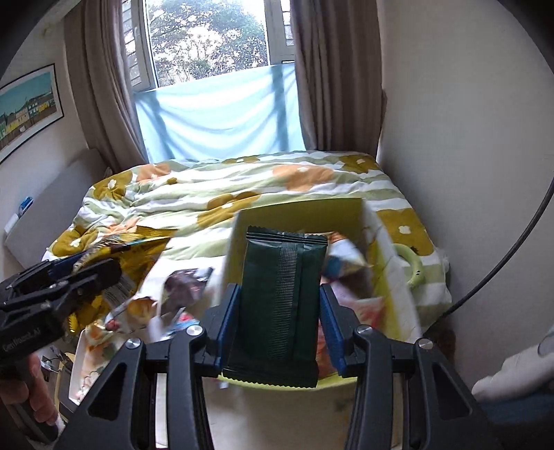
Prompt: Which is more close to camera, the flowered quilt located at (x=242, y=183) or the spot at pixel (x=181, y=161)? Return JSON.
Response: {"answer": "flowered quilt located at (x=242, y=183)"}

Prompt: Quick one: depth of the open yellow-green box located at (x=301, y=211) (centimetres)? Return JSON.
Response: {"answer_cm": 42.1}

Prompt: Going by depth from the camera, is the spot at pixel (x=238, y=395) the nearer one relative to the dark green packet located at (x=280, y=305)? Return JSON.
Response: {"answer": false}

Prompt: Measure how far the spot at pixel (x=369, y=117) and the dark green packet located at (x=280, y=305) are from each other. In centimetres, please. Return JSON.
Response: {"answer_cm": 149.8}

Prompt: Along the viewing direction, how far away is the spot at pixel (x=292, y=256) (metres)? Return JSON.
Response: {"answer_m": 0.123}

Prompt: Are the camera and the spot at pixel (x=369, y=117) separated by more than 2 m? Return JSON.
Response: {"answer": false}

